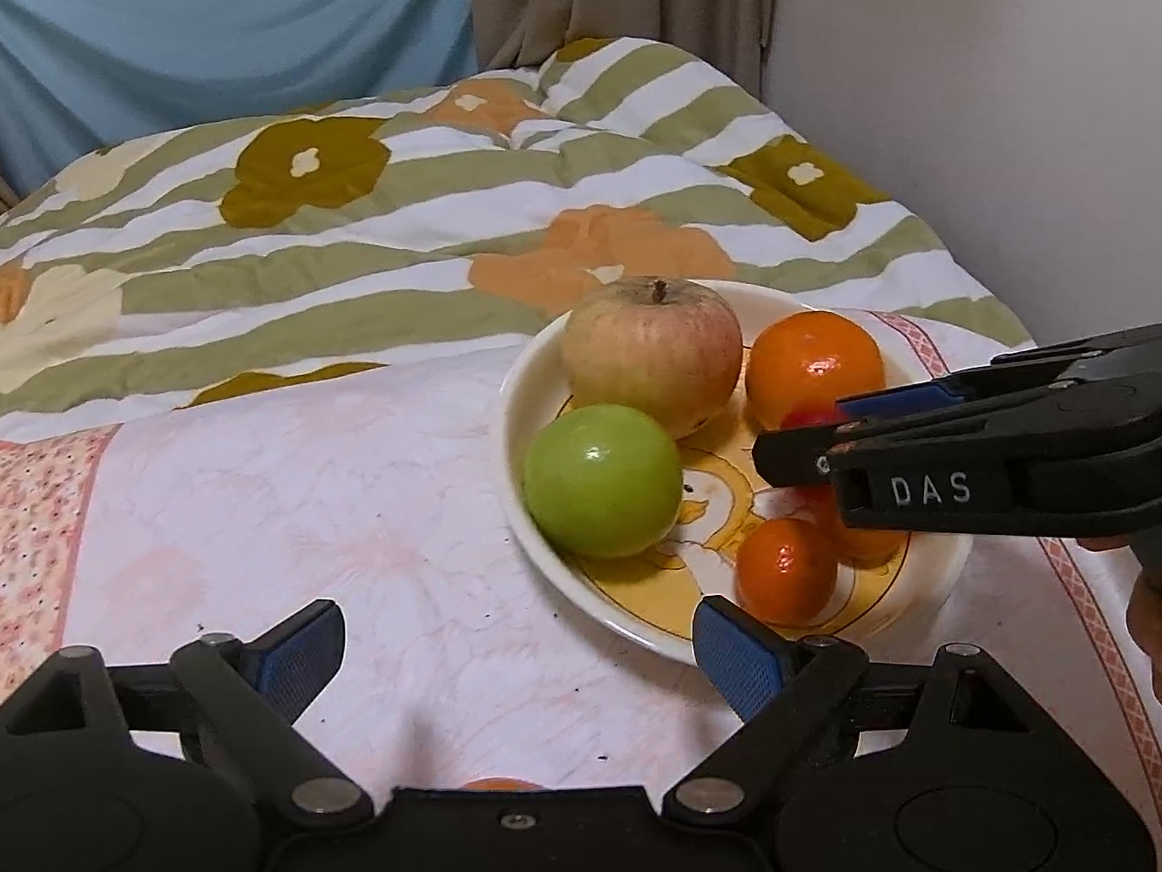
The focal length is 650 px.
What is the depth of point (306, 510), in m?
0.27
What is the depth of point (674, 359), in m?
0.23
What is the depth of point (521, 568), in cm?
24.7
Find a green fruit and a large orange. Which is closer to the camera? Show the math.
Green fruit: at (604, 475), depth: about 21.2 cm
Large orange: at (807, 361), depth: about 24.3 cm
Comparison: 21.2 < 24.3
Answer: green fruit
